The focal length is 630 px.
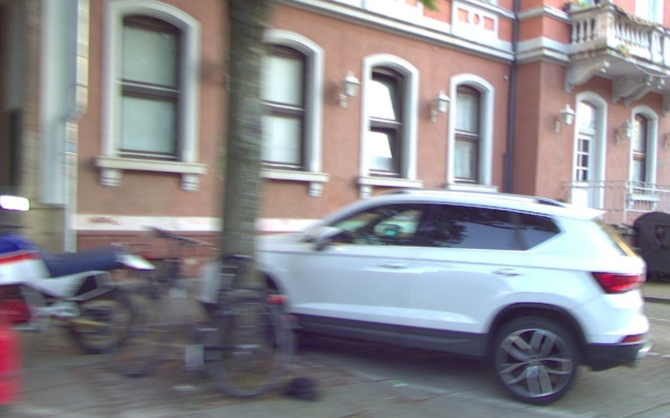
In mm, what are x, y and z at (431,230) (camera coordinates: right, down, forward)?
(828, 175, 5343)

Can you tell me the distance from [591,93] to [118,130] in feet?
35.0

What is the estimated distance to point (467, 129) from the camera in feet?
44.2

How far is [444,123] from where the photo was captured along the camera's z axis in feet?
41.9

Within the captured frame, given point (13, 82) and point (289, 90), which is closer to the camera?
point (13, 82)

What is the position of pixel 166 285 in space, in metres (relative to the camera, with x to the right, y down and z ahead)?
(-1.35, 0.60, 5.11)

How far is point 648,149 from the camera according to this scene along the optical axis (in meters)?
16.5

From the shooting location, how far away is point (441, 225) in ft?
17.6

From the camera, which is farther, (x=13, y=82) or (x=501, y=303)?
(x=13, y=82)

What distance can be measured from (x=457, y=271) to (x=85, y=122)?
5.89 meters

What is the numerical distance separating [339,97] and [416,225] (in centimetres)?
615

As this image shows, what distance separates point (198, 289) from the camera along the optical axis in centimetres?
486

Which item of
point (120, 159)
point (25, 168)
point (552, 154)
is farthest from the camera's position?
point (552, 154)

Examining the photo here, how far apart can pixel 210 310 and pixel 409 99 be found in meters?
8.27

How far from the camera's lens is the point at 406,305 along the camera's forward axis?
17.6ft

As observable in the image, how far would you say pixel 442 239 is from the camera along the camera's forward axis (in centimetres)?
531

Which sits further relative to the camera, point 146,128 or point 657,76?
point 657,76

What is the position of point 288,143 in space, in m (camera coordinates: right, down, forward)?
(-0.80, -1.09, 10.92)

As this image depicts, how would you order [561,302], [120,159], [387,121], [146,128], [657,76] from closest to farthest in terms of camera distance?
[561,302], [120,159], [146,128], [387,121], [657,76]

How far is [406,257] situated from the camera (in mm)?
5396

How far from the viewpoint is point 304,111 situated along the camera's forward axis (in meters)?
10.9

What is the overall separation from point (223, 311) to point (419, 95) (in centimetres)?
854

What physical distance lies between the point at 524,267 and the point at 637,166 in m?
13.3
